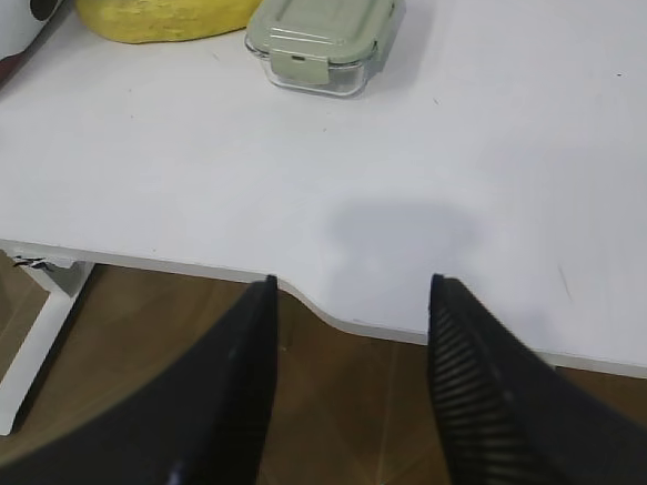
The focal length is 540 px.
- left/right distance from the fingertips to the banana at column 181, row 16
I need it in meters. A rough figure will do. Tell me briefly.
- Maybe 0.14 meters to the left.
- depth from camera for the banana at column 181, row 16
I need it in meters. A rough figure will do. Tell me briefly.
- The depth is 0.48 meters.
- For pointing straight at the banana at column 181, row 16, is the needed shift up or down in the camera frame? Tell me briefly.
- Go up to aim at the banana at column 181, row 16.
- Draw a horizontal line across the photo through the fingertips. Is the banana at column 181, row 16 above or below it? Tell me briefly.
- In the photo, the banana at column 181, row 16 is above the fingertips.
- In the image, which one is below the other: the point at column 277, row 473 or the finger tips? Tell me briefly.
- In the image, the point at column 277, row 473 is below the finger tips.
